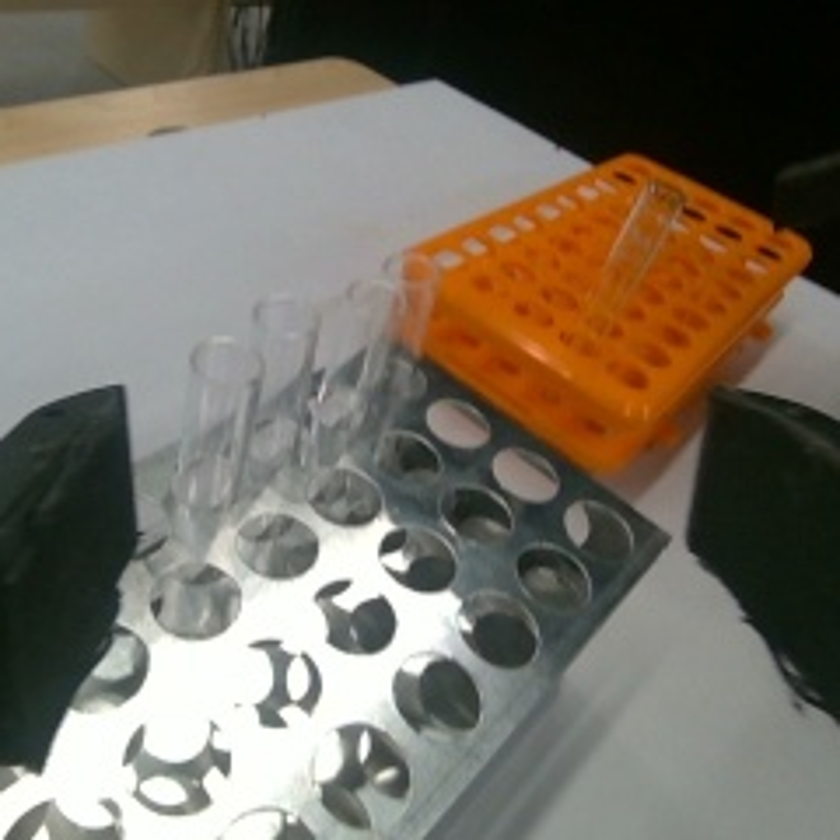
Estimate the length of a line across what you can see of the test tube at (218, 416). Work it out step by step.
Real size ≈ 4.7 cm
Opposite edges: (200, 549), (230, 337)
Size in pixels = √((230 − 200)² + (549 − 337)²) = 214 px
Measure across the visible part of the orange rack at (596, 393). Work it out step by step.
Real size ≈ 12.3 cm
Opposite edges: (494, 212), (713, 368)
Size in pixels = √((713 − 494)² + (368 − 212)²) = 269 px
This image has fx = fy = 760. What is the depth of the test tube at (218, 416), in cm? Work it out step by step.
Distance = focal length × real size ÷ size in pixels = 760 × 4.7 ÷ 214 = 16.7 cm
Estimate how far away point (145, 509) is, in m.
0.170
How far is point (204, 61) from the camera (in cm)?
175.4
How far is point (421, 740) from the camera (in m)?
0.144
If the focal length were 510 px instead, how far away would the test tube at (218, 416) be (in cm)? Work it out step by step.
Distance = focal length × real size ÷ size in pixels = 510 × 4.7 ÷ 214 = 11.2 cm
